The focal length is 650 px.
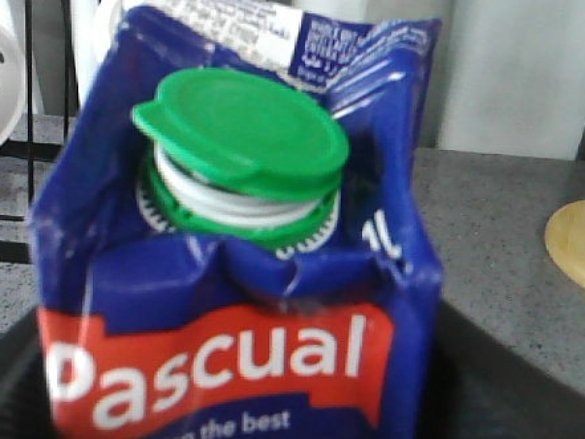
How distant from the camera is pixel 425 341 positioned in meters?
0.080

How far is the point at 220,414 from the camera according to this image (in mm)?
81

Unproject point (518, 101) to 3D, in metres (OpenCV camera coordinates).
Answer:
(0.181, -0.096, 0.533)

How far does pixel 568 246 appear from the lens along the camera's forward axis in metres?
0.429

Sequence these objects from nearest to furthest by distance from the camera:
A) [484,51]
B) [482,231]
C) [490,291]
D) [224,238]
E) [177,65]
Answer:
[224,238], [177,65], [490,291], [482,231], [484,51]

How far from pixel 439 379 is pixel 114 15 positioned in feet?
0.828

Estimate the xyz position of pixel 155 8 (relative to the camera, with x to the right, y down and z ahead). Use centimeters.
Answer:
(-2.2, -3.4, 10.1)

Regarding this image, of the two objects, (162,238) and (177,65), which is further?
(177,65)

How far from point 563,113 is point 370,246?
503 mm

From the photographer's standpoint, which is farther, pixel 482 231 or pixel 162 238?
pixel 482 231

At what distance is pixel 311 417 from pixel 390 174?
32 mm

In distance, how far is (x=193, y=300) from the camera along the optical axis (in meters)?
0.073

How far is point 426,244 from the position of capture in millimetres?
77

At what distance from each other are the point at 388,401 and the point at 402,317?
1.3cm

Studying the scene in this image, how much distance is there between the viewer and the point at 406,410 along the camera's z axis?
8.5cm

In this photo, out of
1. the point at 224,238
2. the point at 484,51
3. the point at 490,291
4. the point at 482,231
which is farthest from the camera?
the point at 484,51

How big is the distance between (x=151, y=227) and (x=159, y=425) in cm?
2.3

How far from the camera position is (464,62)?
530 millimetres

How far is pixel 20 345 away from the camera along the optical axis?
0.281 feet

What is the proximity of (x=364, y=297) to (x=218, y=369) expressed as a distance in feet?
0.063

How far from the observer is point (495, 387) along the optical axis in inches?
3.18

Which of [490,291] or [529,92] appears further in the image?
[529,92]

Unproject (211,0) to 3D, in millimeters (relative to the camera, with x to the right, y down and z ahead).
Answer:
(-13, -36, 105)
